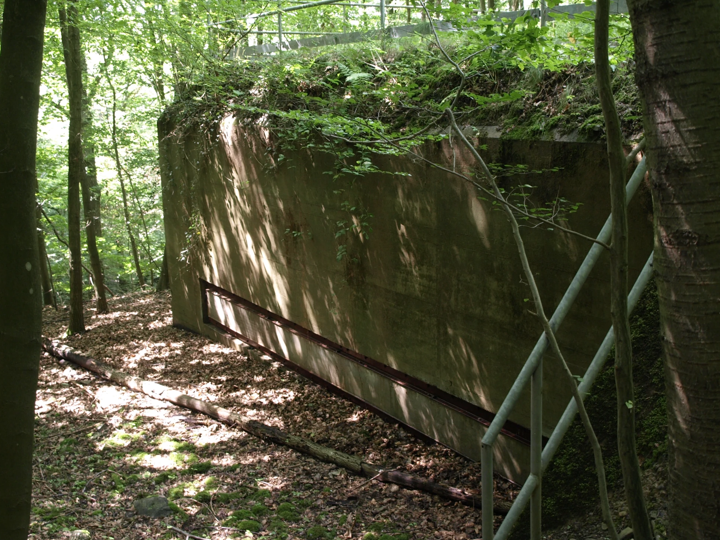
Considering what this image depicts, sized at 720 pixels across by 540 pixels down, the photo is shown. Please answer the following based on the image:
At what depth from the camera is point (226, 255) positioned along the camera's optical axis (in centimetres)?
991

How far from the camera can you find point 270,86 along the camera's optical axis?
8368 millimetres

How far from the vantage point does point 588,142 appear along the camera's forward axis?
14.9 feet

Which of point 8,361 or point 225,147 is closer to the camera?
point 8,361

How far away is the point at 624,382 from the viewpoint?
213 centimetres

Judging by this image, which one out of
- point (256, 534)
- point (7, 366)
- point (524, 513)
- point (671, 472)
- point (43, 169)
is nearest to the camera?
point (671, 472)

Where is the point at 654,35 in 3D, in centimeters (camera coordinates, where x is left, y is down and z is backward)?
(-85, -67, -166)

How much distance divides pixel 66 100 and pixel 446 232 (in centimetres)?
1479

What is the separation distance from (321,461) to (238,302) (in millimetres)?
4298

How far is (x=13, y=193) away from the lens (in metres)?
2.65

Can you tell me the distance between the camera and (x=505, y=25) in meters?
3.65

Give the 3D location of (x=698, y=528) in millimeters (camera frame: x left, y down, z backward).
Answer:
(-1023, 780, -1767)

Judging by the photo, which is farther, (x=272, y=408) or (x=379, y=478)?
(x=272, y=408)

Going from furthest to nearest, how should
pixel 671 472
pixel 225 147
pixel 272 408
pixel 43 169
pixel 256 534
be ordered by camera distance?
pixel 43 169, pixel 225 147, pixel 272 408, pixel 256 534, pixel 671 472

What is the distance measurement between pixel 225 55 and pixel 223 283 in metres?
3.81

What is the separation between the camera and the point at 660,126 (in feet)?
5.57

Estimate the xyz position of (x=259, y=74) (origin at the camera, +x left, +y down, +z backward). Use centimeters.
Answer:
(149, -289, -868)

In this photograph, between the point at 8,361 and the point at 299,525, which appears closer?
the point at 8,361

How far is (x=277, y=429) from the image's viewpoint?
22.5 feet

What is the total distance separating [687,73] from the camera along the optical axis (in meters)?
1.62

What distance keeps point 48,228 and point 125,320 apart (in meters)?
7.05

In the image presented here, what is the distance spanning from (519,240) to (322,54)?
6.25 meters

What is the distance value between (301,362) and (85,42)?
29.3 ft
